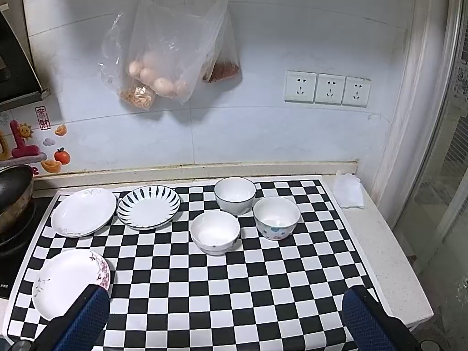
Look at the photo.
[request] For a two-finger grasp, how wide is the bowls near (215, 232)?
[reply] 11.3 centimeters
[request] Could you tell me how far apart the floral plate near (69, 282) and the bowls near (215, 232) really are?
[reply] 37.2 centimeters
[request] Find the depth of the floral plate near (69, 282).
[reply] 56.3 centimeters
